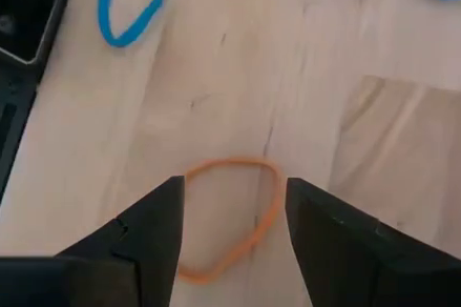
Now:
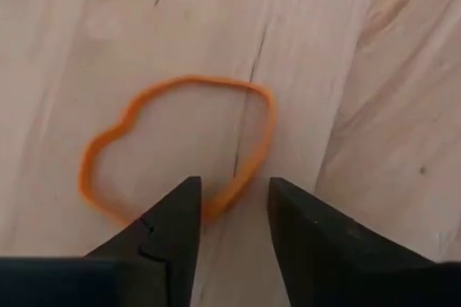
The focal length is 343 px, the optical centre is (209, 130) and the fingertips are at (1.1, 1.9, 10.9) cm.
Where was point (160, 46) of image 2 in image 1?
[196, 137]
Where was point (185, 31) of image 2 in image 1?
[214, 125]
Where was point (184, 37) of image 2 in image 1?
[213, 130]
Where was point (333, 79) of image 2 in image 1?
[324, 156]
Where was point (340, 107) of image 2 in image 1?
[331, 176]
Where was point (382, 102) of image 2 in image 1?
[363, 171]
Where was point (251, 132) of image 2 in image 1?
[265, 198]
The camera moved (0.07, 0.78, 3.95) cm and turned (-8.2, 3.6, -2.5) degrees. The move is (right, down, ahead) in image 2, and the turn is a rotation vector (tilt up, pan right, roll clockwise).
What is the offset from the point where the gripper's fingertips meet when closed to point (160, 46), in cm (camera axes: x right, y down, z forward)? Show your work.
Same point in image 1: (196, 137)
Lens distortion: small
With the camera's turn undone = (196, 137) rotated by (8.2, -3.6, 2.5) degrees = (175, 87)
Parallax in y = 87 − 46 = 41 px
Pixels from centre = 87 − 130 = -43 px
Depth = (focal length × move down − pixels from centre × move ahead) ÷ parallax = (343 × 0.78 − (-43) × 3.95) ÷ 41 = (267.54 − (-169.85)) ÷ 41 = 437.39 ÷ 41 = 10.7 cm
Right of the camera = (x − centre x) × depth ÷ focal length = (160 − 209) × 10.7 ÷ 343 = -1.5 cm
Down from the camera = (y − centre y) × depth ÷ focal length = (46 − 130) × 10.7 ÷ 343 = -2.6 cm
Offset = (right, down, depth) − fingertips = (-1.5, -2.6, 10.7) − (1.1, 1.9, 10.9) = (-2.6, -4.5, -0.2) cm
Between the fingers? no
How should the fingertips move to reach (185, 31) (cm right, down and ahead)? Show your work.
Same point in image 1: (214, 125)
Lens distortion: small
With the camera's turn undone = (214, 125) rotated by (8.2, -3.6, 2.5) degrees = (194, 75)
Parallax in y = 75 − 31 = 44 px
Pixels from centre = 75 − 130 = -55 px
Depth = (focal length × move down − pixels from centre × move ahead) ÷ parallax = (343 × 0.78 − (-55) × 3.95) ÷ 44 = (267.54 − (-217.25)) ÷ 44 = 484.79 ÷ 44 = 11.0 cm
Right of the camera = (x − centre x) × depth ÷ focal length = (185 − 209) × 11.0 ÷ 343 = -0.8 cm
Down from the camera = (y − centre y) × depth ÷ focal length = (31 − 130) × 11.0 ÷ 343 = -3.2 cm
Offset = (right, down, depth) − fingertips = (-0.8, -3.2, 11.0) − (1.1, 1.9, 10.9) = (-1.9, -5.1, 0.1) cm
Between the fingers? no
